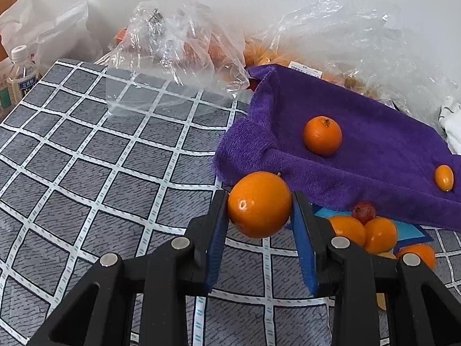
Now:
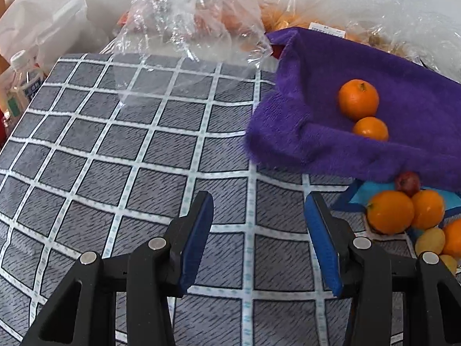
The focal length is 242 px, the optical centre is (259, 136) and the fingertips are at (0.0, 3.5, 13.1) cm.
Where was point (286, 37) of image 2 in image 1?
[263, 73]
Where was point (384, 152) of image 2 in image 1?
[342, 180]
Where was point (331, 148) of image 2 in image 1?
[291, 172]
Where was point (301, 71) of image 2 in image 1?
[273, 104]
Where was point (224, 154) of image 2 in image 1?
[194, 169]
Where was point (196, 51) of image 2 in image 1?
[181, 76]
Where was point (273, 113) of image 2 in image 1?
[241, 137]
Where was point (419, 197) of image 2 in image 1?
[372, 224]
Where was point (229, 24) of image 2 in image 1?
[215, 55]
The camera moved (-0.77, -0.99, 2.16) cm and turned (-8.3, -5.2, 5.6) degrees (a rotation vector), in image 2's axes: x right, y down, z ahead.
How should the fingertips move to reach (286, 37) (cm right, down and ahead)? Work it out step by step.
Match in image 1: (263, 73)
Lens distortion: small
Corrected for the turn = (263, 73) rotated by (8.3, 5.2, -5.6) degrees = (278, 32)
Parallax in x = 278 - 286 = -8 px, too small to triangulate
Depth ≈ 25.9 cm
Right of the camera ≈ 3.1 cm
Down from the camera ≈ -11.2 cm
From the fingertips = (right, down, depth) - fingertips = (3.1, -11.2, 25.9) - (0.0, 3.5, 13.1) = (3.1, -14.7, 12.8) cm
If I closed now, would that point be between the fingertips? no
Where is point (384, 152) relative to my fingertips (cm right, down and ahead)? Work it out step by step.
Match in image 1: (342, 180)
Lens distortion: too large to triangulate
Depth ≈ 16.3 cm
Right of the camera ≈ 9.3 cm
Down from the camera ≈ 1.2 cm
From the fingertips = (right, down, depth) - fingertips = (9.3, 1.2, 16.3) - (0.0, 3.5, 13.1) = (9.3, -2.3, 3.2) cm
If I closed now, would that point be between the fingertips? no
